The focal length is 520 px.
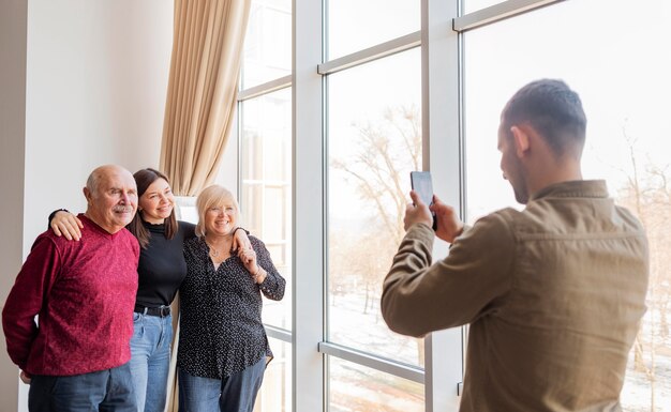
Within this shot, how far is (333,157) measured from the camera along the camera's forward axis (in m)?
3.07

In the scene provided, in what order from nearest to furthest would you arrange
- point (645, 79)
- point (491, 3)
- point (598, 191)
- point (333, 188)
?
point (598, 191), point (645, 79), point (491, 3), point (333, 188)

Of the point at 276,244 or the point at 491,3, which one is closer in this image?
the point at 491,3

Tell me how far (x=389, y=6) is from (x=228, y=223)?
55.3 inches

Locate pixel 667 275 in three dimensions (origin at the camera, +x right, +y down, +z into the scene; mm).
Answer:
(1140, 240, 1790)

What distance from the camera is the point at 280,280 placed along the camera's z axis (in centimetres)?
249

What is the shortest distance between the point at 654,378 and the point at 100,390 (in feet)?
6.68

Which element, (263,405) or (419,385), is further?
(263,405)

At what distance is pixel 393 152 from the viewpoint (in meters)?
2.68

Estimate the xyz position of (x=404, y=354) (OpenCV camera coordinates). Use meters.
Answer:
(0.34, 0.74, 2.58)

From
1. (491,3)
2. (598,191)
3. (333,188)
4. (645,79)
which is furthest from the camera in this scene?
(333,188)

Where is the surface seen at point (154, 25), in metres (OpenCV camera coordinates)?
(-1.31, -1.31, 3.77)

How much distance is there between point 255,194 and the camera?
369cm

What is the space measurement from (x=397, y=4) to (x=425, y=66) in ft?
2.00

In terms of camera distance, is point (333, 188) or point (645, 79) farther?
point (333, 188)

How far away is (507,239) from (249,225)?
2.87m

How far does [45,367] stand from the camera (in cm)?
192

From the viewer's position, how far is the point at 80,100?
3473 millimetres

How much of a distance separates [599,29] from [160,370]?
237cm

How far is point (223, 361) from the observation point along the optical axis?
2.30m

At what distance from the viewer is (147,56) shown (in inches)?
147

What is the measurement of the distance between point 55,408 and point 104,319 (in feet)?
1.18

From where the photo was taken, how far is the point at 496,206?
2219 millimetres
